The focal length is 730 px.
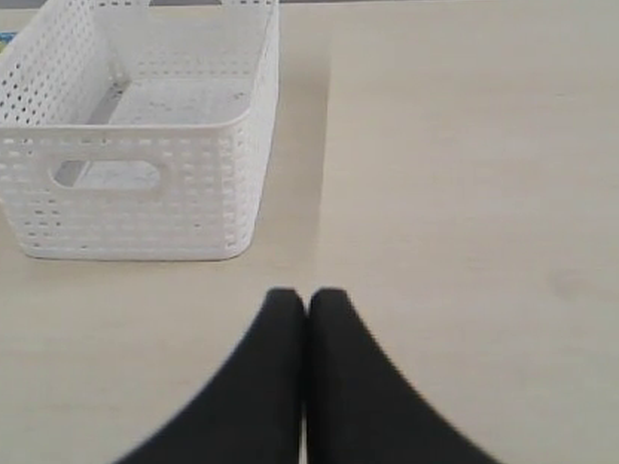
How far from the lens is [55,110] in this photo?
45.1cm

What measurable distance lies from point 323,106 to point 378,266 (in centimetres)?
16.8

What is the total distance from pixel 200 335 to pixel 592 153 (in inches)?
10.55

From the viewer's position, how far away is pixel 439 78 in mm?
539

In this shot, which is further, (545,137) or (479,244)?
(545,137)

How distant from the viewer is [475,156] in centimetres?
45.9

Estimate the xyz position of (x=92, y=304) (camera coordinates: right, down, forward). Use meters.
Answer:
(-0.109, 0.036, 0.373)

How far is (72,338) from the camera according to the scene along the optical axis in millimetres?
356

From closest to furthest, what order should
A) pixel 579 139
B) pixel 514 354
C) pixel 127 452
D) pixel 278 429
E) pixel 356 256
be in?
pixel 278 429, pixel 127 452, pixel 514 354, pixel 356 256, pixel 579 139

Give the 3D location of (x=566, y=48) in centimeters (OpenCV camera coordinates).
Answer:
(19.9, -14.3, 56.8)

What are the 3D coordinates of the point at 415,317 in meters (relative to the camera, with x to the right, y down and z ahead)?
(0.051, 0.040, 0.358)

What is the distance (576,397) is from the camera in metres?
0.32

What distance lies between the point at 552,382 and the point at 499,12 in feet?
1.29

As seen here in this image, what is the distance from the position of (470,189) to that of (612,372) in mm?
138

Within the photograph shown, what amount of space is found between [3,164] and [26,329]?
0.08m

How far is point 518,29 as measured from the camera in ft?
1.96

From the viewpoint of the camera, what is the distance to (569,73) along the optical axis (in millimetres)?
537

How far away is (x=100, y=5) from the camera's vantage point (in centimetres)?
50.8

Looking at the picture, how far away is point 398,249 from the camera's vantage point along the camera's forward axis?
0.40 meters

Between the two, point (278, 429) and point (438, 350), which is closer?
point (278, 429)

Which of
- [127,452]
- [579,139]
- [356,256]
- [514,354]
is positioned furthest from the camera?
[579,139]

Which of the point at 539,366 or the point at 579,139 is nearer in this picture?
the point at 539,366

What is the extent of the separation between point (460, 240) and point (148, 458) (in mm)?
345
